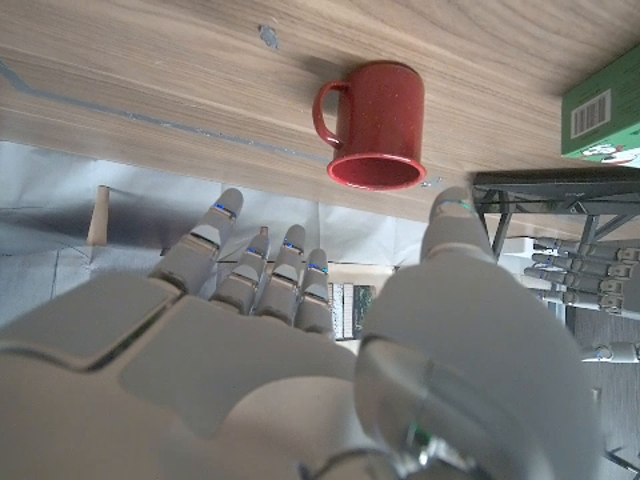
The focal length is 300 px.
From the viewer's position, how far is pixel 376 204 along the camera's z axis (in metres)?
0.708

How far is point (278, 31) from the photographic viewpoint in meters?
0.239

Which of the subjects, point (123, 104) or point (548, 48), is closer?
point (548, 48)

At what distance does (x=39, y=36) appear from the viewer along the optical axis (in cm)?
27.7

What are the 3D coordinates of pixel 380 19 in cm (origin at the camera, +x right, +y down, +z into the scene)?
(4.4, -14.6, 21.7)

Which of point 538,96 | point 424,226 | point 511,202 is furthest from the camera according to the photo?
point 424,226

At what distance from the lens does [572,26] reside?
205 mm

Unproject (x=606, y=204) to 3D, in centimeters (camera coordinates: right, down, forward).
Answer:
(42.3, -4.8, 43.6)

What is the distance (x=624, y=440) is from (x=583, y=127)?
7.603 ft

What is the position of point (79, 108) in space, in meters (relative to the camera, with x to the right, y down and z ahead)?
(-0.323, -0.162, 0.406)

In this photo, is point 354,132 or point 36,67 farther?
point 36,67

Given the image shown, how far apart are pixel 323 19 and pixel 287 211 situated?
0.524 metres

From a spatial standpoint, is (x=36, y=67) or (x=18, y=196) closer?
(x=36, y=67)

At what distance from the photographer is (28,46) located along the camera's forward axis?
0.292m

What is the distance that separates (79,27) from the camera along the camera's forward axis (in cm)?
26.0

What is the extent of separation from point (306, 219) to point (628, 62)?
1.941 feet

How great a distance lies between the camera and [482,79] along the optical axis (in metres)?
0.264

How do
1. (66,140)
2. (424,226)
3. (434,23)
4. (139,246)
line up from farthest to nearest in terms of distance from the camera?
(424,226) > (139,246) > (66,140) > (434,23)

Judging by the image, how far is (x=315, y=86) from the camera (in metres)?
0.299

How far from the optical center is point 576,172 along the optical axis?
1.373 feet

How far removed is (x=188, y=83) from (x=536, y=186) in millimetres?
463

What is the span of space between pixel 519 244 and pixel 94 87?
3.420 ft

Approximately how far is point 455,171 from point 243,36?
35.5 cm
